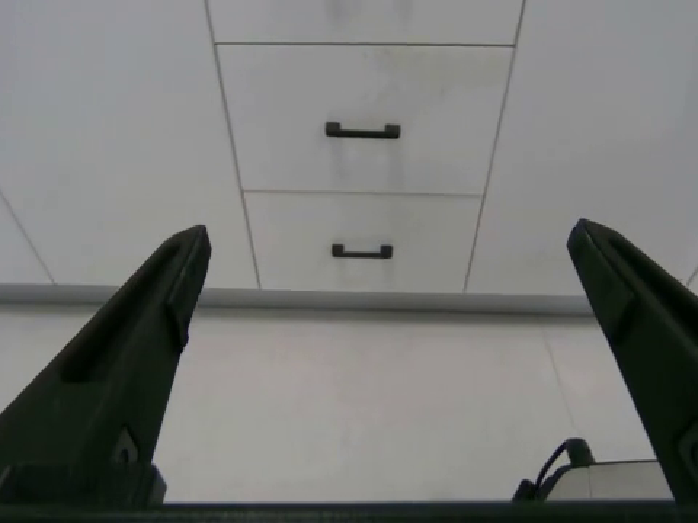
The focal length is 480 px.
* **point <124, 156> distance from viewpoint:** 70.5 cm
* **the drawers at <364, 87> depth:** 62.4 cm
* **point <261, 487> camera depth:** 71.2 cm
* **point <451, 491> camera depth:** 70.5 cm
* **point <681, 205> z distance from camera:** 71.6 cm
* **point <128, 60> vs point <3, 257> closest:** point <128, 60>
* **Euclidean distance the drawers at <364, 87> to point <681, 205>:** 52.2 cm
